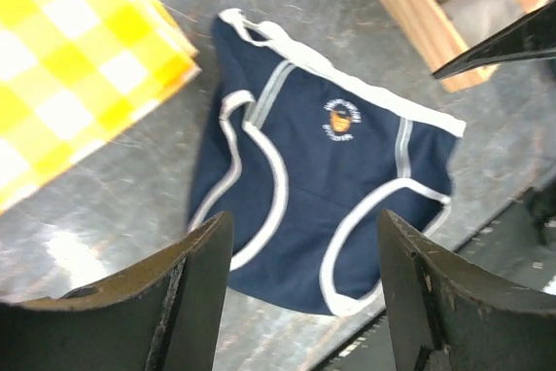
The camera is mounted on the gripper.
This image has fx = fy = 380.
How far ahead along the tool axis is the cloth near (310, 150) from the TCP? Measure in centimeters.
Roughly 15 centimeters
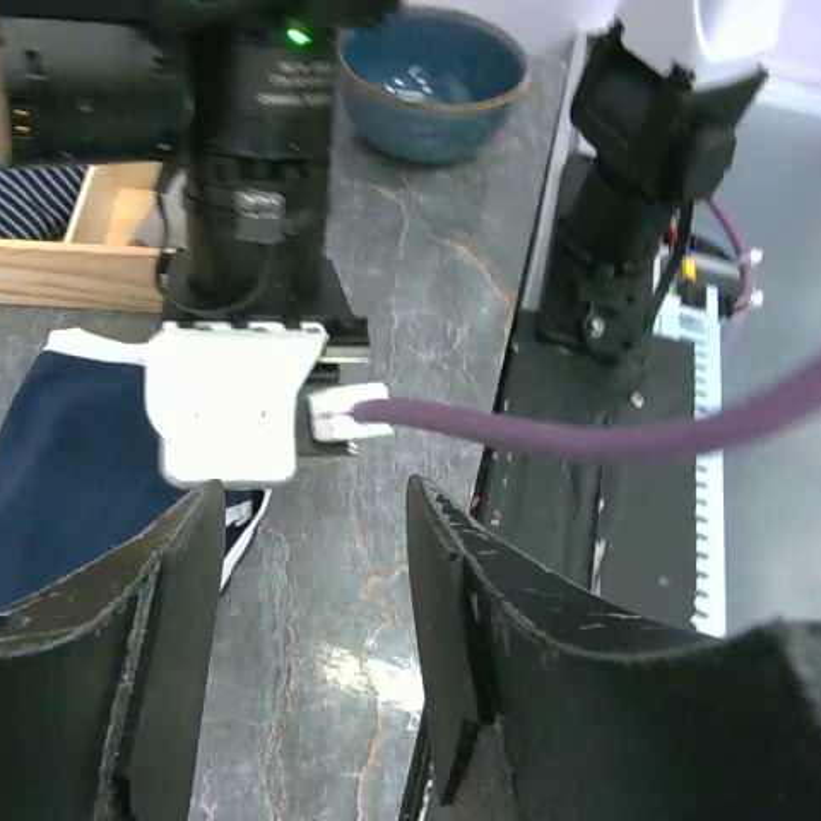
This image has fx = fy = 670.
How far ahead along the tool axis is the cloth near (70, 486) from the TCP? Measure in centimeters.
Roughly 11 centimeters
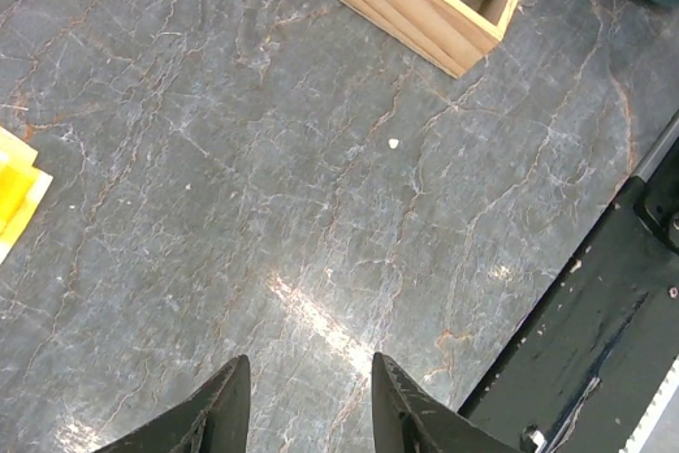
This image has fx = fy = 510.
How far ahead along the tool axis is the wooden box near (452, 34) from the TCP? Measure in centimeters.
Roughly 25 centimeters
